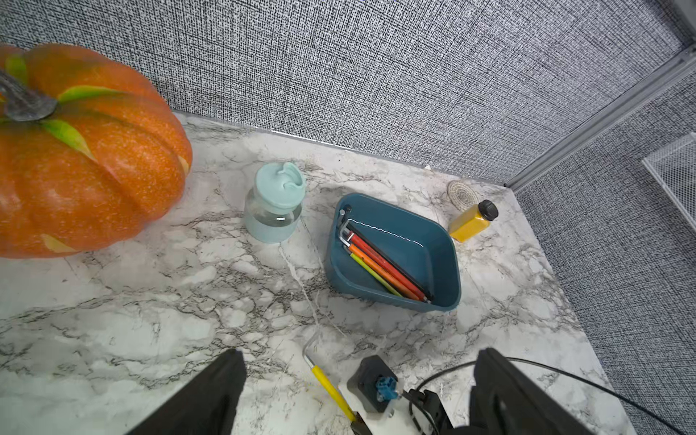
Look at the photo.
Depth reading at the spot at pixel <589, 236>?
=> 0.657 meters
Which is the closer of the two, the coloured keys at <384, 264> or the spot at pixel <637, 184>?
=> The coloured keys at <384, 264>
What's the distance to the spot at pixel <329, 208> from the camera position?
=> 0.461 meters
